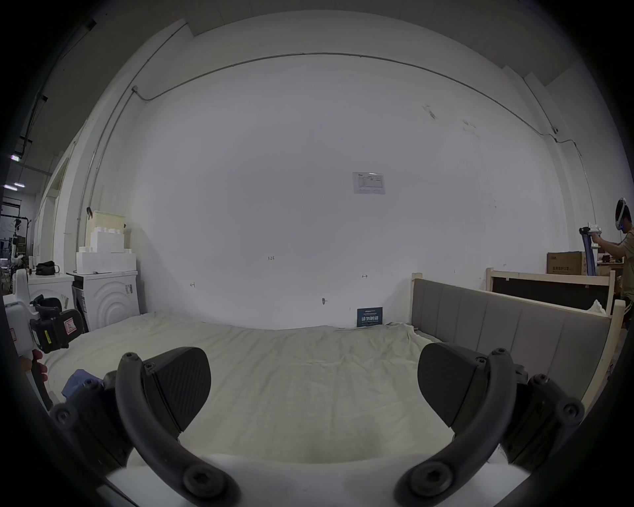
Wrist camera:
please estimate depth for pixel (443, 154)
Close to 1.202 m.
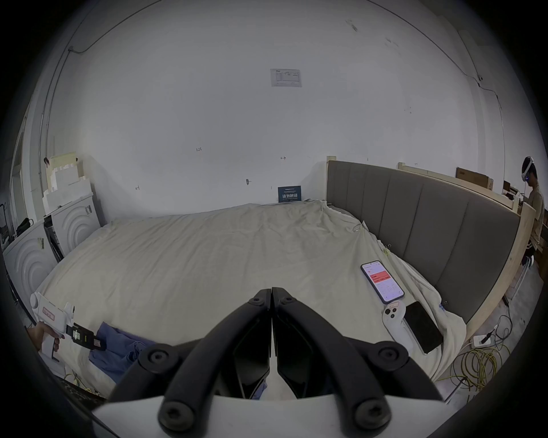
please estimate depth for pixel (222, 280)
Close to 0.467 m.
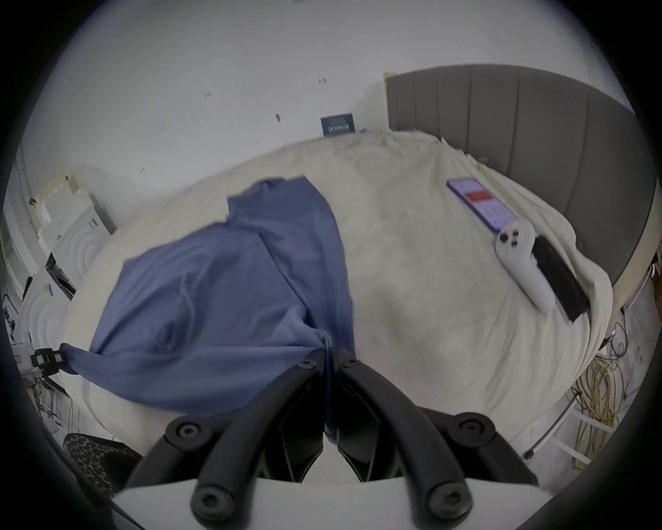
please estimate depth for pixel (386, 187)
Close to 0.360 m.
